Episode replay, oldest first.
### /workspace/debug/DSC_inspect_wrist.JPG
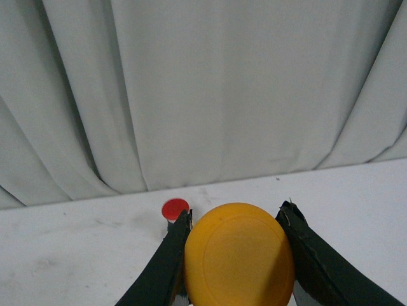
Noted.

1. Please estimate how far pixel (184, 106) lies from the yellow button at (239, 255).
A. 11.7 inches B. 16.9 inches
A.
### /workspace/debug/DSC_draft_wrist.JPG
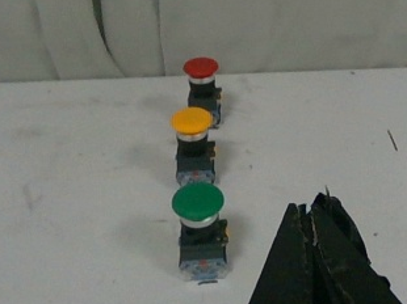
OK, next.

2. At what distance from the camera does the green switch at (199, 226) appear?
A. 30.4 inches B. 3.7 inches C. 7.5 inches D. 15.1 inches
D.
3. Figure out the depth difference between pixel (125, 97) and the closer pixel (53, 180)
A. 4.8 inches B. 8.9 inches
A.
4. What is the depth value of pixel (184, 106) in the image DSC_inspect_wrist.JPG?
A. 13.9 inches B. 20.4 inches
A.
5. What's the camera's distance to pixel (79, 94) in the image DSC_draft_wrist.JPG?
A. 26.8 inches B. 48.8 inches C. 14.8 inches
A.
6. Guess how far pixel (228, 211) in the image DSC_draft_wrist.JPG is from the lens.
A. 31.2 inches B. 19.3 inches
B.
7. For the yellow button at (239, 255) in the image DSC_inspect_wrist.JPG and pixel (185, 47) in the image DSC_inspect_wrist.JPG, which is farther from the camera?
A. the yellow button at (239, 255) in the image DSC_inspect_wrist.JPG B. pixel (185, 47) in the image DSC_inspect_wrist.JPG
B.
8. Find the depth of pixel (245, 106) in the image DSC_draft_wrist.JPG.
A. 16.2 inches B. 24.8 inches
B.
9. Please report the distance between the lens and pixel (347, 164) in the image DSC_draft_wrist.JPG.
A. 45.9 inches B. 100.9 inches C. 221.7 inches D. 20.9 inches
D.
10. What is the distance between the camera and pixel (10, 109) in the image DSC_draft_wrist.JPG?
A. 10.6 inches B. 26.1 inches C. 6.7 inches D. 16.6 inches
B.
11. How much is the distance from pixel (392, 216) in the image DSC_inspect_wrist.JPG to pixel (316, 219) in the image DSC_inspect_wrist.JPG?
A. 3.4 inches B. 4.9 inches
B.
